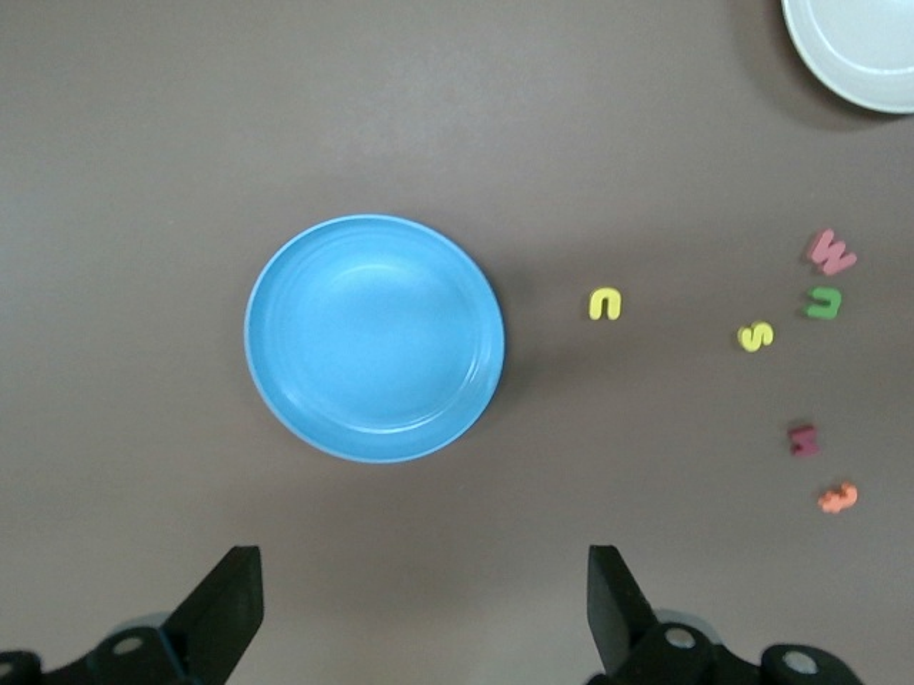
Operator: Do you know how wide the blue plate at (376, 328) is? Tell me briefly.
Robot: Something like 19.7 cm.
Operator: Report the depth value at the blue plate at (376, 328). Answer in a sentence.
Robot: The camera is 43.8 cm from the blue plate at (376, 328).
